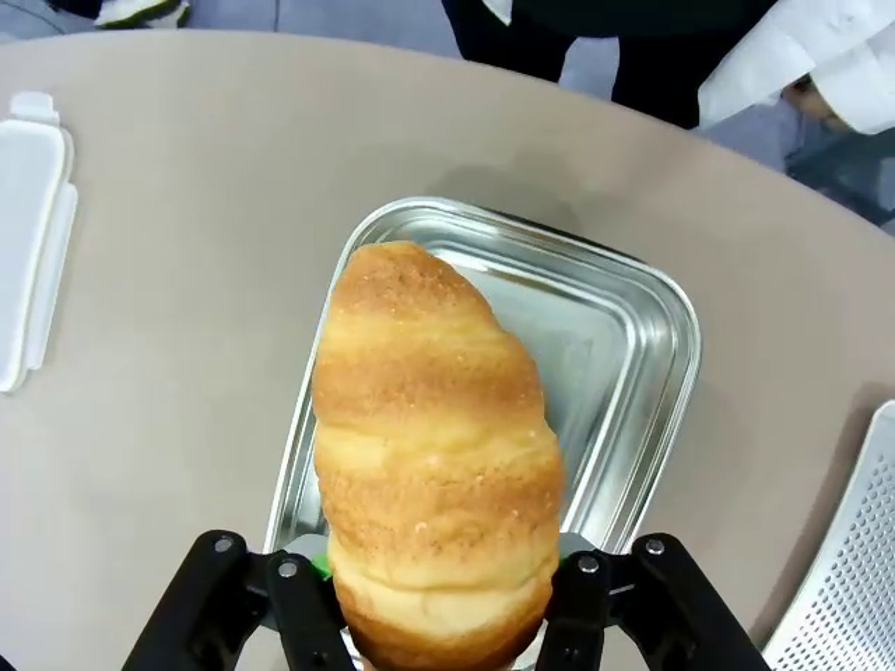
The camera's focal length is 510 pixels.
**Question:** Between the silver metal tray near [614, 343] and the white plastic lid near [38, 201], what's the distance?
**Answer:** 356 mm

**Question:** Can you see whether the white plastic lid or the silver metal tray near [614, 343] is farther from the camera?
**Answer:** the white plastic lid

